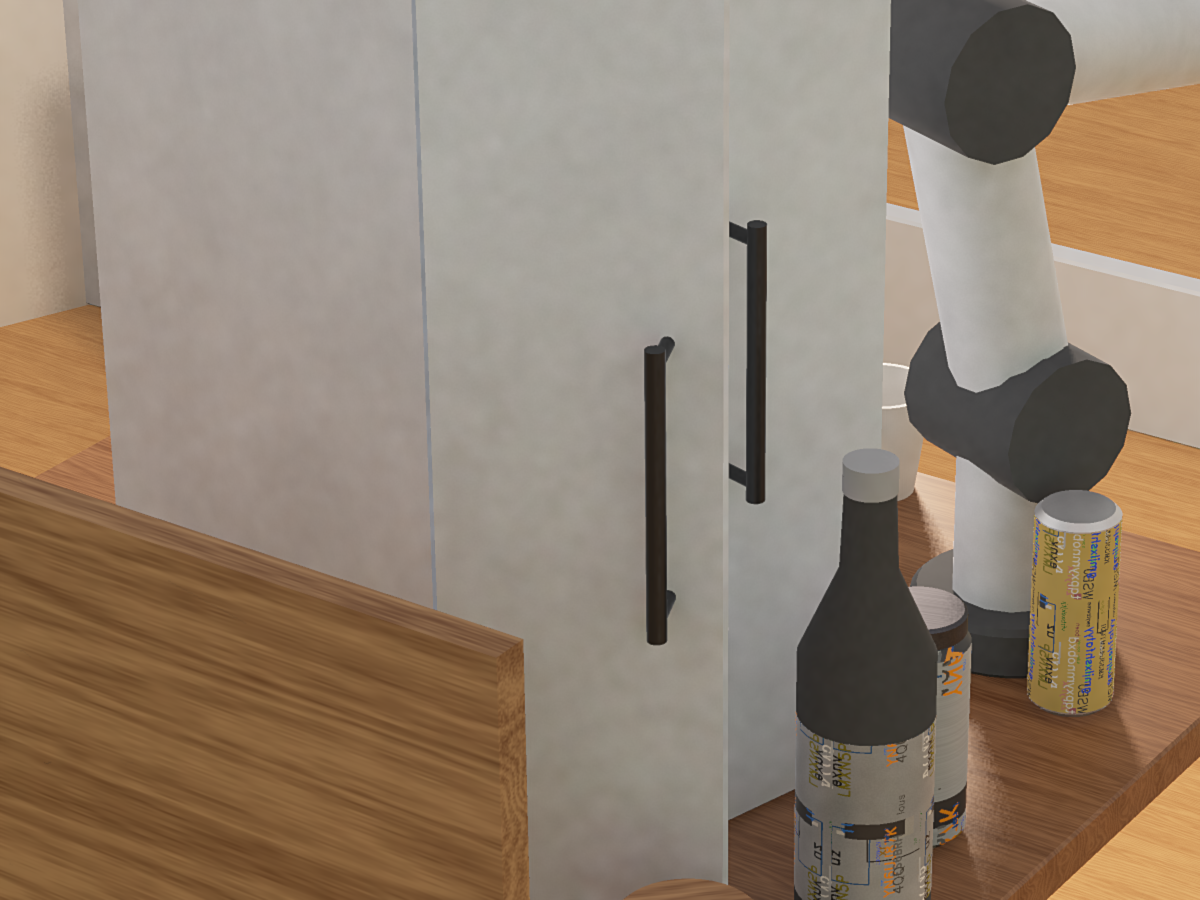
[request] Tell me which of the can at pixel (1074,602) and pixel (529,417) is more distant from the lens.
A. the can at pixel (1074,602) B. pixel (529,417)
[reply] A.
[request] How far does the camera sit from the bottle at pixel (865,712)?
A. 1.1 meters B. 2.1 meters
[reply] B.
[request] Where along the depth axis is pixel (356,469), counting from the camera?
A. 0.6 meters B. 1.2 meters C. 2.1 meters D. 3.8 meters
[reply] C.
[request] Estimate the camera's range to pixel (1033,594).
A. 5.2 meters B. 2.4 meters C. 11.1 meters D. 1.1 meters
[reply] B.
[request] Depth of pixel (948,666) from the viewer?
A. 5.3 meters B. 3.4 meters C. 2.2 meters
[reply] C.
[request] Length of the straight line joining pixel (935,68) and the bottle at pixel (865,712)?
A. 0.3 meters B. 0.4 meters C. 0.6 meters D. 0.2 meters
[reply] B.
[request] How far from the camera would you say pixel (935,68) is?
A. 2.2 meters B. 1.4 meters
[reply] A.
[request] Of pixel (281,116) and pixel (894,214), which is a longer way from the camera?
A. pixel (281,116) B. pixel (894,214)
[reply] B.
